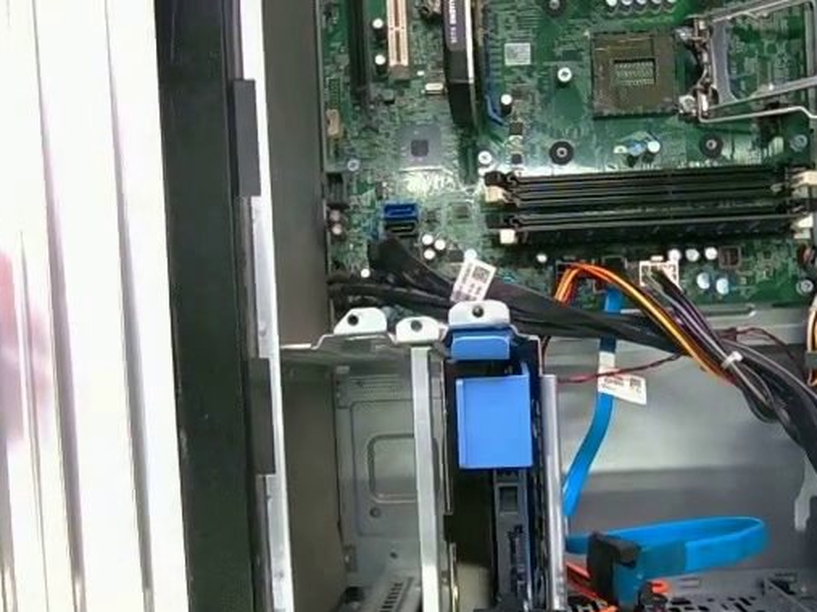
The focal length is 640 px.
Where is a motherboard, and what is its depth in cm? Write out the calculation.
Location: (519, 136)
Endpoints: (326, 152), (811, 152)
Span in pixels = 811 - 326 = 485 px
True span ≈ 24.4 cm
Distance from the camera = focal length * true span / span in pixels = 640 * 24.4 / 485 = 32.2 cm
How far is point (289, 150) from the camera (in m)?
0.263
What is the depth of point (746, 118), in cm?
31.5
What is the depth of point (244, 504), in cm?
17.0
